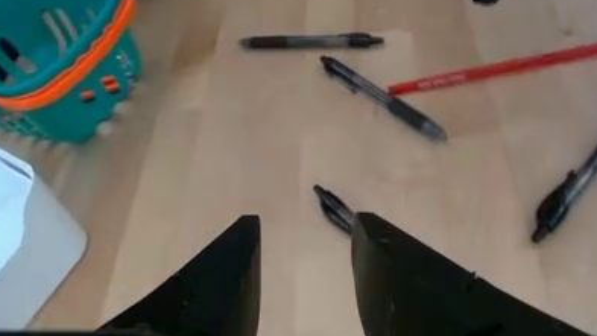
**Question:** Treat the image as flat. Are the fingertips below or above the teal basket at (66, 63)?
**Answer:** Below.

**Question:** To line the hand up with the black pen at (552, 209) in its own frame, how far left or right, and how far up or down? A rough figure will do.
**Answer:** 6 inches to the right / 3 inches down.

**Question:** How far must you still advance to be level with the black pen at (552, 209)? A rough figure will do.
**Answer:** 6 inches.

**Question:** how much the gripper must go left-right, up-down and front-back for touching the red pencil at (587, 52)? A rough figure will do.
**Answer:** 9 inches to the right / 0 inches up / 10 inches forward.

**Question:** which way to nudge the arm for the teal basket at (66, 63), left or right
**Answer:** Left.

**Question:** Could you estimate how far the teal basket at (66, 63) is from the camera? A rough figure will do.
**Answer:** 16 inches.

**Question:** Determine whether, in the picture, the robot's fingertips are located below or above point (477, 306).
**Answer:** Above.

